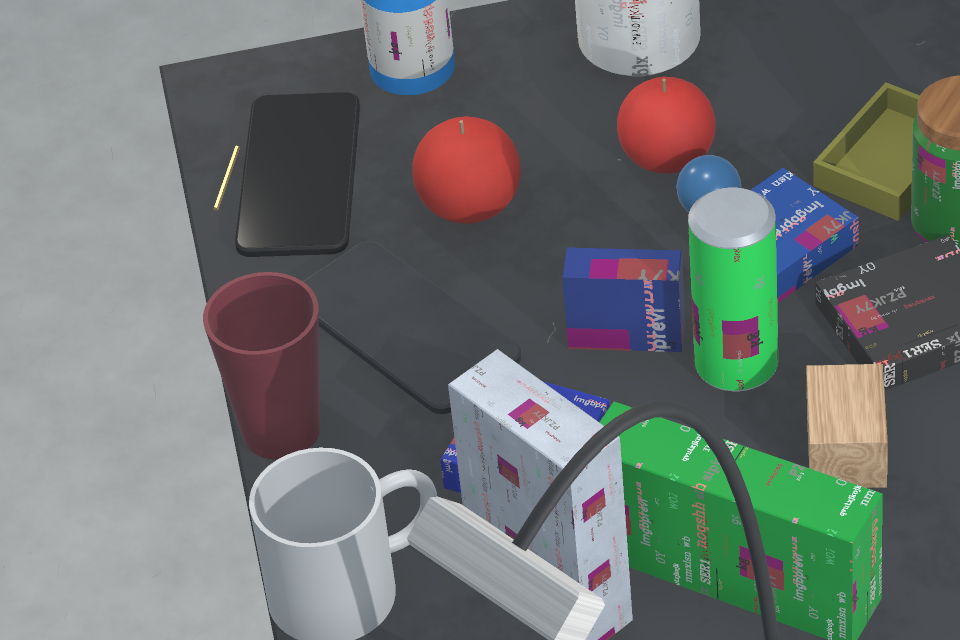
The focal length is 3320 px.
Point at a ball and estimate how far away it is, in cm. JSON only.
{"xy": [705, 178], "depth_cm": 217.7}
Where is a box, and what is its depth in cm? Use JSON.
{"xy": [624, 299], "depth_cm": 209.4}
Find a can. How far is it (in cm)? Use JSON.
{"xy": [734, 288], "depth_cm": 202.4}
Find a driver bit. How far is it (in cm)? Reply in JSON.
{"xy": [226, 178], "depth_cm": 226.8}
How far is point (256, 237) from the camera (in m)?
2.217
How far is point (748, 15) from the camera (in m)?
2.351
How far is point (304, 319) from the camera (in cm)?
205.7
